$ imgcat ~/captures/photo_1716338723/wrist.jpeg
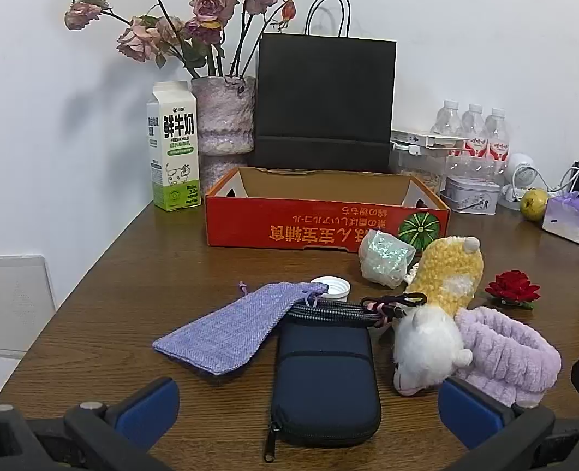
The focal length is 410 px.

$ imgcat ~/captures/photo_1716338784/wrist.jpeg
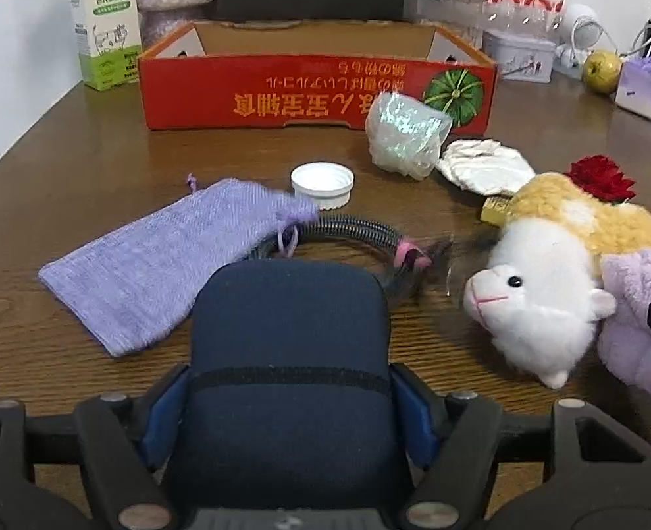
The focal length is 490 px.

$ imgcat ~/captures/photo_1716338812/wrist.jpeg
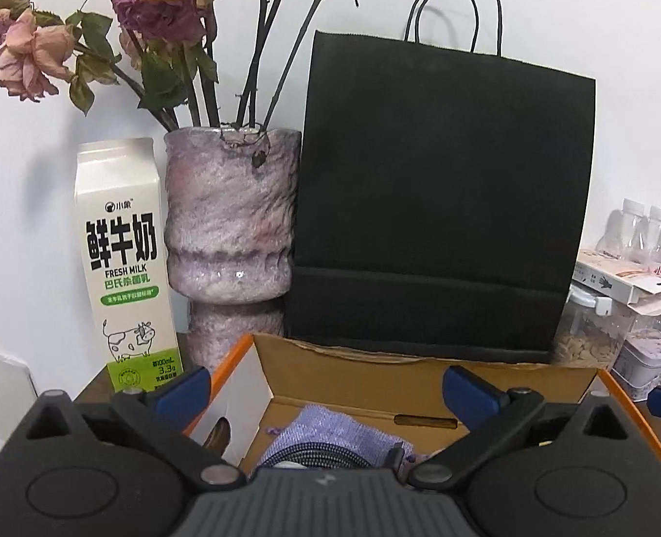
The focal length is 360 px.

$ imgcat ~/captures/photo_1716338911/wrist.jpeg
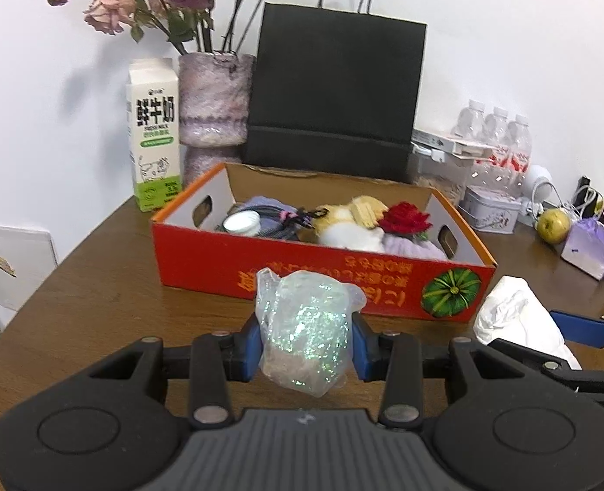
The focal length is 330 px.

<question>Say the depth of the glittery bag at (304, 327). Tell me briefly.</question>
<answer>Roughly 5.5 in.</answer>
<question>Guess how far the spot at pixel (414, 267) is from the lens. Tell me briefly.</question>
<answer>The spot at pixel (414, 267) sits about 10.5 in away.</answer>
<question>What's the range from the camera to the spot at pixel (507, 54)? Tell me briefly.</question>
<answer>The camera is 18.8 in from the spot at pixel (507, 54).</answer>
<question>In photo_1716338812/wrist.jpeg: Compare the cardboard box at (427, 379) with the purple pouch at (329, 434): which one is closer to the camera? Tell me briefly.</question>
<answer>Going with the purple pouch.</answer>
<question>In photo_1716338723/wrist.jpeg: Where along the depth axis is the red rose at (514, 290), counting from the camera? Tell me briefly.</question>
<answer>15.4 in, roughly.</answer>
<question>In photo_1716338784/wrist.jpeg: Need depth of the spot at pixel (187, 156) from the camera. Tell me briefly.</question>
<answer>Maybe 14.9 in.</answer>
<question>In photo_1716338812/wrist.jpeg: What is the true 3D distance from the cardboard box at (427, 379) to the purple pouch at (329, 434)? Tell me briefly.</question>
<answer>Estimated: 3.8 in.</answer>
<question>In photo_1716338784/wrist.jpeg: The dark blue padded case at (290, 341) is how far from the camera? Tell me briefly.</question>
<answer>I'd estimate 5.5 in.</answer>
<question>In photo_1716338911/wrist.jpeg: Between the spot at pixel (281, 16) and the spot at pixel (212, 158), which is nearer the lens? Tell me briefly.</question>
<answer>The spot at pixel (281, 16) sits closer.</answer>
